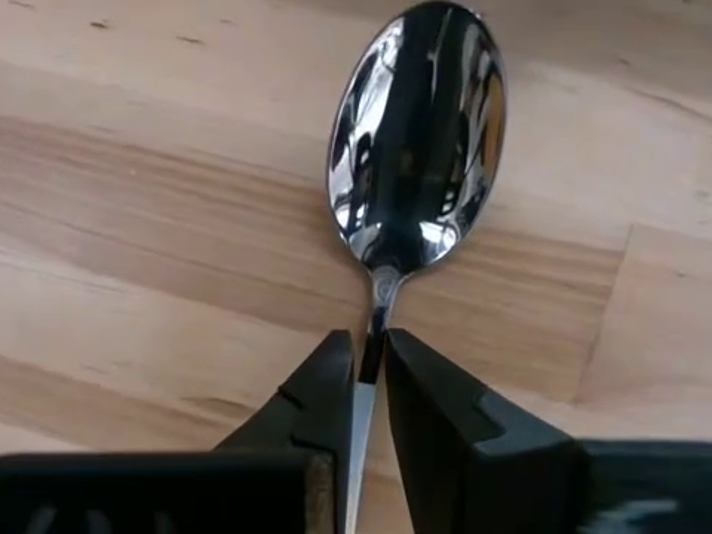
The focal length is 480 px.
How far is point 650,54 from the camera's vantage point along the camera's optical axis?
0.365ft

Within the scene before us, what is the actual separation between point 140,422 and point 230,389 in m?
0.03

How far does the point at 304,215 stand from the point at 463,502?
7.3 centimetres

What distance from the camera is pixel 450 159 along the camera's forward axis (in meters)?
0.10

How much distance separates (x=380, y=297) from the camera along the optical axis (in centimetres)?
11.1

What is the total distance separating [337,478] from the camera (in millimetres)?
59

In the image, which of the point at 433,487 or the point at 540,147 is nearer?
the point at 433,487

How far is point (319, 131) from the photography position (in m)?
0.11

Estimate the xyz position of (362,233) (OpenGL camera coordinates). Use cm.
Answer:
(0.1, 0.7, -10.6)

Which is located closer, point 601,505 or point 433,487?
point 601,505

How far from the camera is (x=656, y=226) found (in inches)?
4.50

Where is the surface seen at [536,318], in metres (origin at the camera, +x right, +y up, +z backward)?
(0.042, -0.012, -0.116)

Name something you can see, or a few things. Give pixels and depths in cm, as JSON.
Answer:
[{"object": "metal spoon", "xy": [417, 134], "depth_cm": 10.1}]

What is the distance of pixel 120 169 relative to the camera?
0.12 m

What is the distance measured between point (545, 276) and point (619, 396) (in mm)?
34

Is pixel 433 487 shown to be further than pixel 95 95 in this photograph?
No

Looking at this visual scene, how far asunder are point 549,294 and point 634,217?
26 millimetres

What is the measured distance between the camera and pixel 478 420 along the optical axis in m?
0.07
